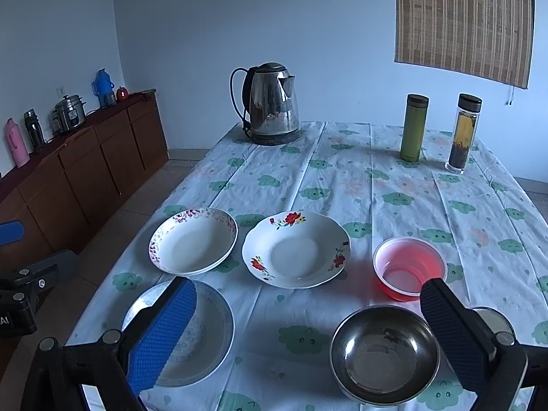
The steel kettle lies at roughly 76.9 centimetres from the camera.
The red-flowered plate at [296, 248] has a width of 17.6 centimetres.
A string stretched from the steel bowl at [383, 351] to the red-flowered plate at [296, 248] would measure 24.0 centimetres.
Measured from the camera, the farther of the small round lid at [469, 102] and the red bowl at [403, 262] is the small round lid.
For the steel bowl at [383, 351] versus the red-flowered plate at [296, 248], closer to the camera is the steel bowl.
